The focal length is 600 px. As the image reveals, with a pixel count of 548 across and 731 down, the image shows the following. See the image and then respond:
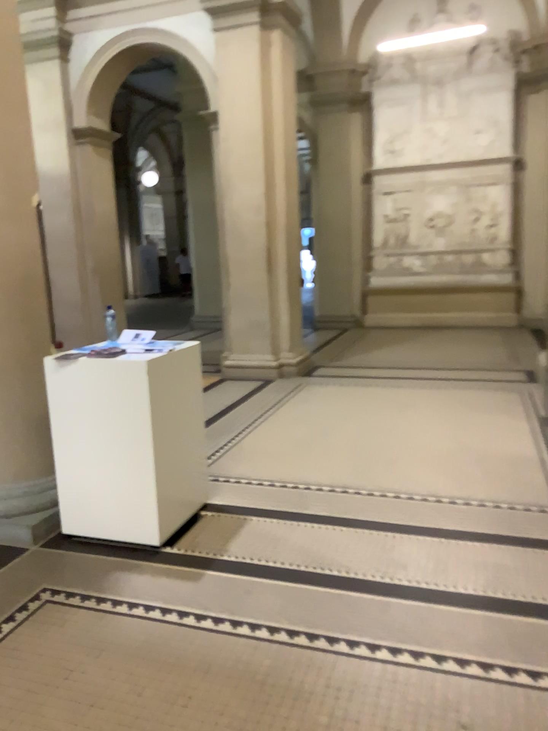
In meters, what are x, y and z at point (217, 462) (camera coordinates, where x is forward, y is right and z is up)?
(4.34, -0.40, -0.76)

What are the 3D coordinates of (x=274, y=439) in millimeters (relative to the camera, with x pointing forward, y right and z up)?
(4785, 10, -653)

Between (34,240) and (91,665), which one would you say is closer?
(91,665)

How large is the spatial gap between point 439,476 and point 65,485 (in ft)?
7.50

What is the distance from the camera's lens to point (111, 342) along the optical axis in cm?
329

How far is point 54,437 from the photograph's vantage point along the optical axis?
125 inches

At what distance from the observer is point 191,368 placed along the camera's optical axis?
10.8 ft

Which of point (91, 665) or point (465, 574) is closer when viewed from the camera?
point (91, 665)

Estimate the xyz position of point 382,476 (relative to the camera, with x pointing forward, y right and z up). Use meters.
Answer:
(3.93, 0.72, -0.78)

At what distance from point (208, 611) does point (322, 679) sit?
0.62 meters

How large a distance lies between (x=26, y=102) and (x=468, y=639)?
341 centimetres

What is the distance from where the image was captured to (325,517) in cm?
339

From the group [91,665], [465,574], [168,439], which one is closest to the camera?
[91,665]

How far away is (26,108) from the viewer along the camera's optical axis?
3.28 metres

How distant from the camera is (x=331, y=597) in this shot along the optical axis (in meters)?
2.62

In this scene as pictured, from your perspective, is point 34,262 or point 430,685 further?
point 34,262

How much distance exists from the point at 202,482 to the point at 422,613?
1.57 meters

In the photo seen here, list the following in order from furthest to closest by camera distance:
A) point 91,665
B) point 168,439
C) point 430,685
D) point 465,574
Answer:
point 168,439
point 465,574
point 91,665
point 430,685

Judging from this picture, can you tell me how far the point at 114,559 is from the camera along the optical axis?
3008 mm

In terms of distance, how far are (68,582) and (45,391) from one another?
972 millimetres

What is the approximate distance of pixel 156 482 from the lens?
3.04 metres

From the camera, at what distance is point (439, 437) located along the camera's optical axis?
466 cm

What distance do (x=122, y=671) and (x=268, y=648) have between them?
1.77 ft
